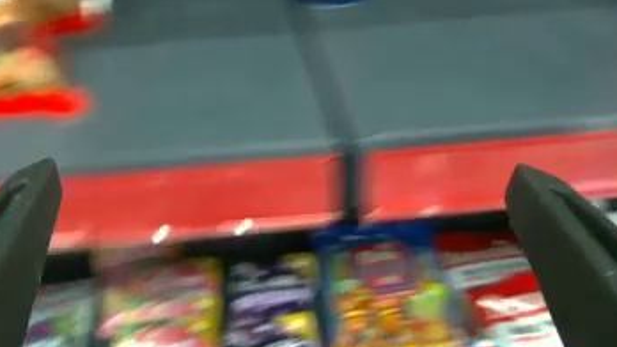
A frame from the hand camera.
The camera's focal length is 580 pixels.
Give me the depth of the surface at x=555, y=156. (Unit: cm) 35.8 centimeters.
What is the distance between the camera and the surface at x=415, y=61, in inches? 16.4 inches.
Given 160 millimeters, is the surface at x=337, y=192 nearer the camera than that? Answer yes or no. No.
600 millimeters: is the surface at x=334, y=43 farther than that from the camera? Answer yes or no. No.
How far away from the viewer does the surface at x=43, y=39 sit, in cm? 36.0 centimeters.
